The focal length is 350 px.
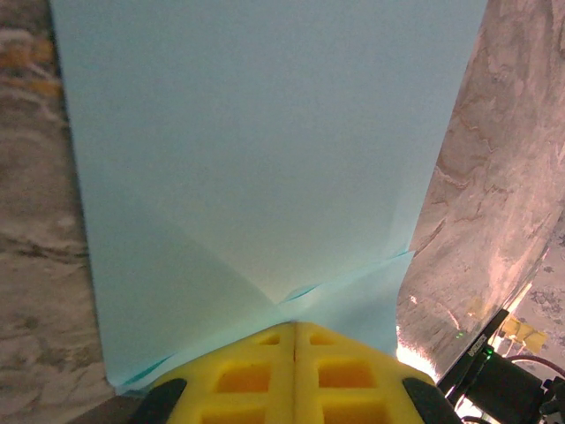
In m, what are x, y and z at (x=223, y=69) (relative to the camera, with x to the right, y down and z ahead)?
(-0.009, -0.021, 0.050)

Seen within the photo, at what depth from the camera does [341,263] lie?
9.8cm

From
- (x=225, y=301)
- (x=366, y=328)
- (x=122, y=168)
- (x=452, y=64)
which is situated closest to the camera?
(x=122, y=168)

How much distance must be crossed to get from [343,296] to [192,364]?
53 mm

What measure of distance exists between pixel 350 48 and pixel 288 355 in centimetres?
6.3

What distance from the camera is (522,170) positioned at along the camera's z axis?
21.0 cm

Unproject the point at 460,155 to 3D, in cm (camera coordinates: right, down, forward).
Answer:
(6.5, -2.1, 12.9)

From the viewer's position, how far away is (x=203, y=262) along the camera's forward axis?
0.062 m

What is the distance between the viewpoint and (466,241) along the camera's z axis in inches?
7.30

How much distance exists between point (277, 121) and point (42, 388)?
0.181 feet

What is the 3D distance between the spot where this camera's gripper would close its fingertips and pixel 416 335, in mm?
125

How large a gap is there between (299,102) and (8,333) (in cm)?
5.6

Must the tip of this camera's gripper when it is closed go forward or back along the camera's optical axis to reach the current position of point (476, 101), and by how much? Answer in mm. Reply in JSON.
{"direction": "forward", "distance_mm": 26}

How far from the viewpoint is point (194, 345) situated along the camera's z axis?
0.228 feet

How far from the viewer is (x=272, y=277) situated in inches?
3.09

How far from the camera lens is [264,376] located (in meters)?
0.072

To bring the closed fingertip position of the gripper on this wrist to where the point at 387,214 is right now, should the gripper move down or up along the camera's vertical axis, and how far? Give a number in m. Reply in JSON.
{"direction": "up", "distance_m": 0.034}

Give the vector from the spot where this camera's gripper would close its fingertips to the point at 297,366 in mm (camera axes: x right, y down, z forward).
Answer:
(1, -5, -25)

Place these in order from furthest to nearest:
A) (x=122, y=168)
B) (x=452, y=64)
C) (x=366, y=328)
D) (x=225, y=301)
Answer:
(x=366, y=328) > (x=452, y=64) > (x=225, y=301) > (x=122, y=168)

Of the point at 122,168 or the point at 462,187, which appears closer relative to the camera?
the point at 122,168

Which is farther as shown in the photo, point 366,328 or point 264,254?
point 366,328

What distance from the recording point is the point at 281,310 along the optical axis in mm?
86

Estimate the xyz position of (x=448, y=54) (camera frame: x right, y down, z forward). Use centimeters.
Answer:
(4.4, -4.3, 9.3)

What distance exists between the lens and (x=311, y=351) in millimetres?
74

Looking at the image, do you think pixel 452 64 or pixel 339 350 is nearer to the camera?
pixel 339 350
